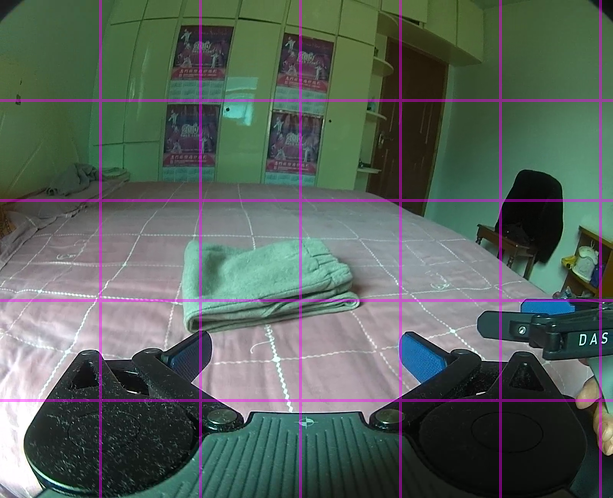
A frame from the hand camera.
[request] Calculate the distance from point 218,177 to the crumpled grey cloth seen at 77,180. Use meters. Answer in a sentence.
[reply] As the crow flies, point 218,177 to the crumpled grey cloth seen at 77,180 is 1.13 m.
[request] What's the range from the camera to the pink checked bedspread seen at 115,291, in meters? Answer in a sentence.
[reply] In camera coordinates, the pink checked bedspread seen at 115,291 has a depth of 0.45 m.
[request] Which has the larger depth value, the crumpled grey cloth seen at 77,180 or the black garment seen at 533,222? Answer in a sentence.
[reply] Between the crumpled grey cloth seen at 77,180 and the black garment seen at 533,222, the more distant from the lens is the black garment.
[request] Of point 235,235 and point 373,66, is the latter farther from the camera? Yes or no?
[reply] yes
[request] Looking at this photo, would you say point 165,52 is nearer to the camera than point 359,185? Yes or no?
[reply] yes
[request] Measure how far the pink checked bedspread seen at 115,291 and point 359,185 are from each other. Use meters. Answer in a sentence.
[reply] The estimated distance from point 359,185 to the pink checked bedspread seen at 115,291 is 2.76 m.
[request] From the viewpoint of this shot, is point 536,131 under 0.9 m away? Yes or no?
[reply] no
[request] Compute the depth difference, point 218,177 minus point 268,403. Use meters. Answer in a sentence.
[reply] Along the optical axis, point 218,177 is offset behind point 268,403 by 1.74 m.
